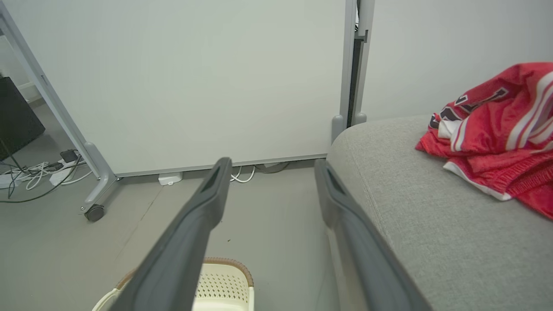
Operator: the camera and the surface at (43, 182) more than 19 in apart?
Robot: yes
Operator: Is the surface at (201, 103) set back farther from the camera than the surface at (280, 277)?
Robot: yes
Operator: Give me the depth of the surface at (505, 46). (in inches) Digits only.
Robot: 23.2
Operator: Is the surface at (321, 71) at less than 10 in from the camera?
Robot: no
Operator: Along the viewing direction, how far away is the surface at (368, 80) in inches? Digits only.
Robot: 26.4
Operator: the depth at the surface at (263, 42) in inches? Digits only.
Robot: 23.9
